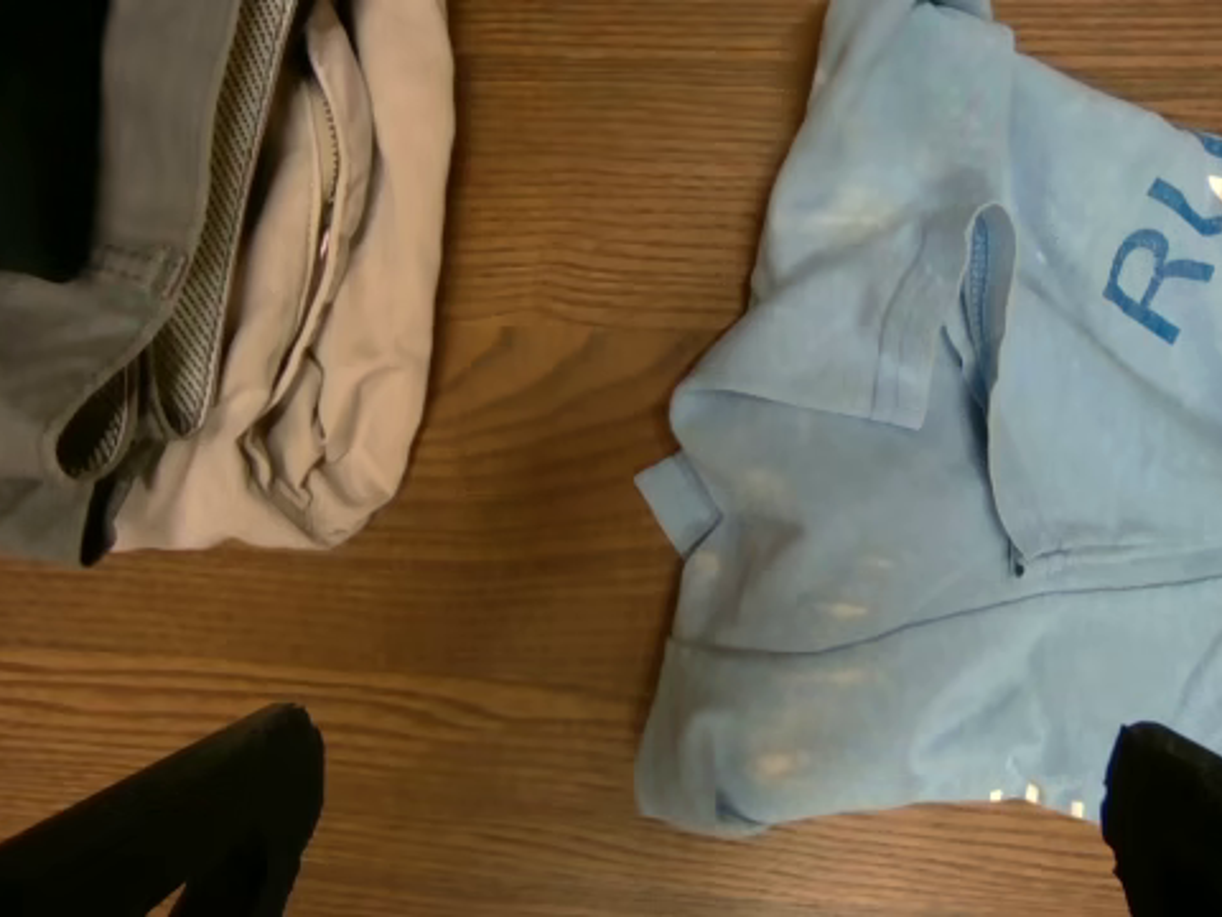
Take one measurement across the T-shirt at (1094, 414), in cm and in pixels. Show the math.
Real size ≈ 22.3 cm
Opposite edges: (1078, 813), (1108, 98)
Size in pixels = √((1108 − 1078)² + (813 − 98)²) = 716 px
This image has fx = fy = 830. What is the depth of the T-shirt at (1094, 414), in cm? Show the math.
Depth = focal length × real size ÷ size in pixels = 830 × 22.3 ÷ 716 = 25.9 cm
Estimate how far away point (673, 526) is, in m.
0.280
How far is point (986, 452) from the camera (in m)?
0.255
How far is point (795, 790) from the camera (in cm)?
25.8
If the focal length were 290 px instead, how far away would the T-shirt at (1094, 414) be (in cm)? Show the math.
Depth = focal length × real size ÷ size in pixels = 290 × 22.3 ÷ 716 = 9.0 cm
